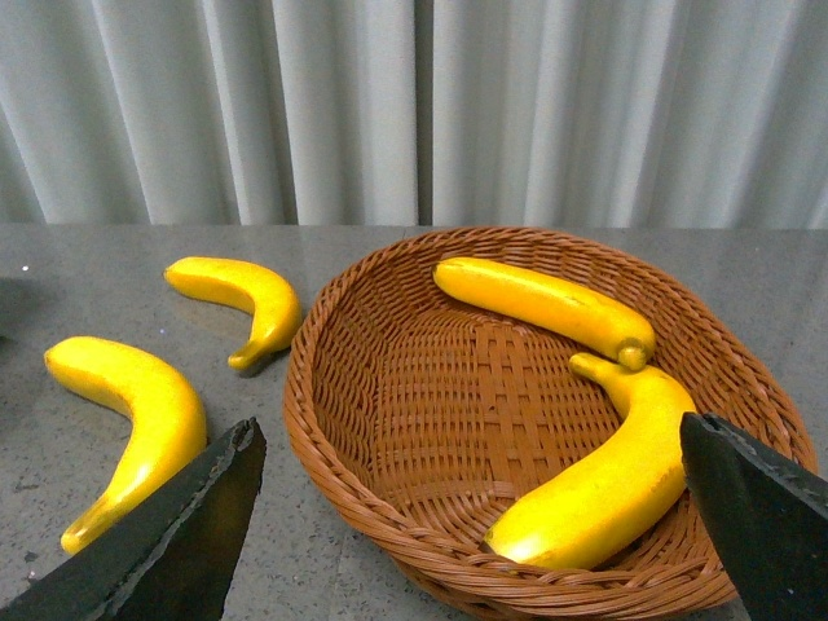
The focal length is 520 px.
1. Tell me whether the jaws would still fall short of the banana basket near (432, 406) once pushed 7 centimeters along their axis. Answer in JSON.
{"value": true}
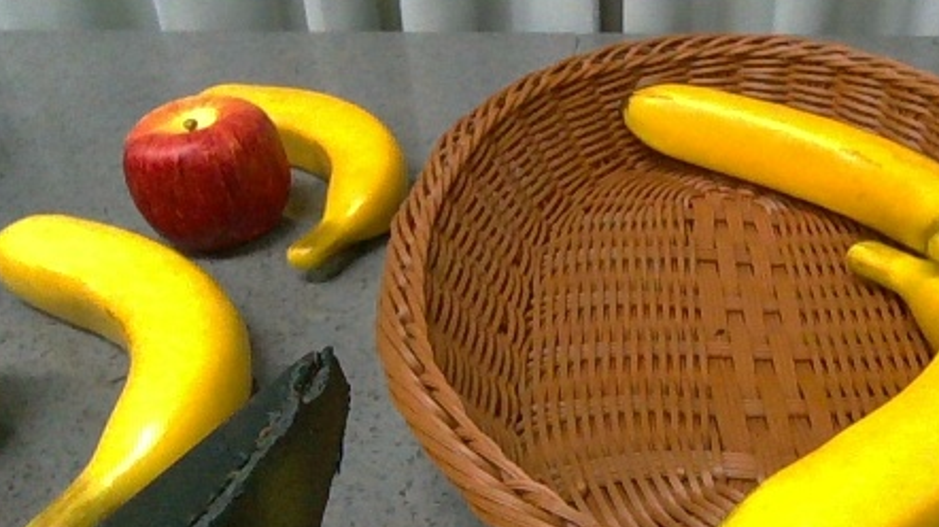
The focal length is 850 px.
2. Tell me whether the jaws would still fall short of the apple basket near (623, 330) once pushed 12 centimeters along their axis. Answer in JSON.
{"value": true}
